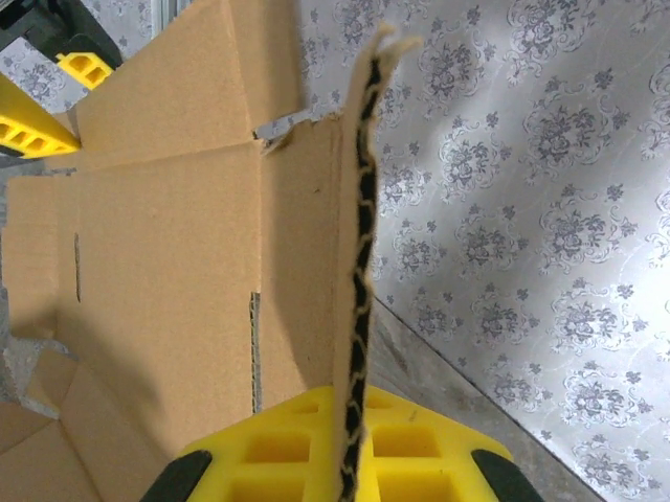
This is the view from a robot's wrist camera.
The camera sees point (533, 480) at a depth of 16.7 inches.
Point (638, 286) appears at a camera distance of 13.2 inches.
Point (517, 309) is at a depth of 16.4 inches.
